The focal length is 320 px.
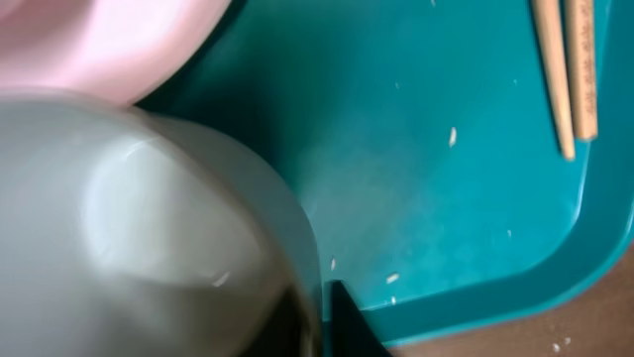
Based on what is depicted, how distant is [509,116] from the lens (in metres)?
0.131

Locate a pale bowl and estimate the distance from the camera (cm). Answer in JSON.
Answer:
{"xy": [149, 228], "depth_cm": 12.4}

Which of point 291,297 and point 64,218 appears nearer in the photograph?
point 291,297

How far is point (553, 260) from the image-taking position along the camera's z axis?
0.165 m

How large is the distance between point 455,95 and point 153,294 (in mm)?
144

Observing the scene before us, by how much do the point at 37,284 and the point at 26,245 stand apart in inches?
0.59

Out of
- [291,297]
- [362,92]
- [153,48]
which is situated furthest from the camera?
[362,92]

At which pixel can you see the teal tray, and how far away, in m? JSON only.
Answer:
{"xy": [447, 198], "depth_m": 0.146}

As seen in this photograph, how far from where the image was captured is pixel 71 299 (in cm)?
12.0

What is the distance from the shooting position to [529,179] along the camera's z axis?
14.5cm

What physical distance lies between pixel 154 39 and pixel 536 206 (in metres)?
0.173

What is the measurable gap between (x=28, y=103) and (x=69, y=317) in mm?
77

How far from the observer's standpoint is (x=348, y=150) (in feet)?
0.435

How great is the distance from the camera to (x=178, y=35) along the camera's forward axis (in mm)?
98

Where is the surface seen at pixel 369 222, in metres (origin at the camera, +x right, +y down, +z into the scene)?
(0.023, 0.020, 0.149)

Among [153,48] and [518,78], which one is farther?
[518,78]

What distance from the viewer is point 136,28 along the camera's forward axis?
100 mm

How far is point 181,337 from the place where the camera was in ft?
0.418

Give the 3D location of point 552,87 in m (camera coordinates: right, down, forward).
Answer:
(0.091, -0.036, 0.124)
